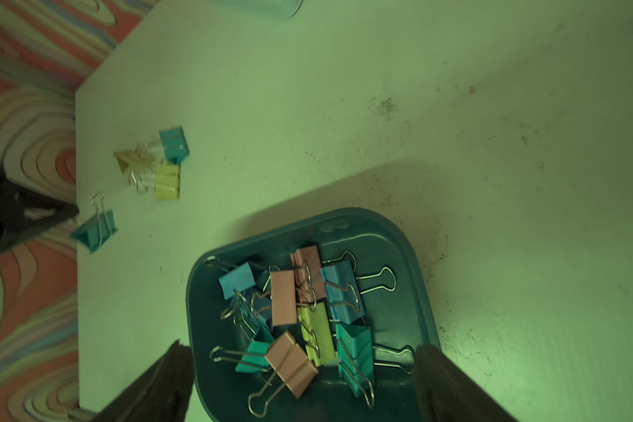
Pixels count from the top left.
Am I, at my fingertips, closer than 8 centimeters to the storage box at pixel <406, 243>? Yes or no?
No.
